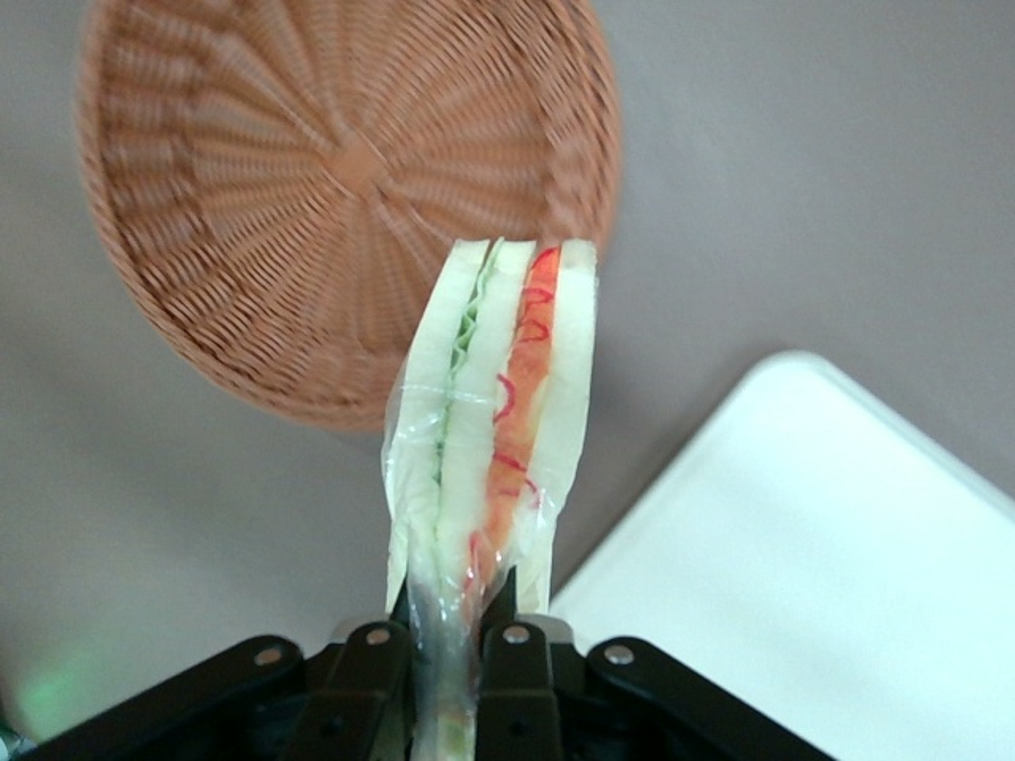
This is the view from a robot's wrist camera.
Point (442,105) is 1.5 centimeters above the table.
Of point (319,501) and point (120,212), point (319,501) is lower.
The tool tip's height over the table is 24.0 centimeters.
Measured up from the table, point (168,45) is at 2.9 centimeters.
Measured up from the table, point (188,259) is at 2.6 centimeters.
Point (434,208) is 1.5 centimeters above the table.
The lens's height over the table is 38.3 centimeters.
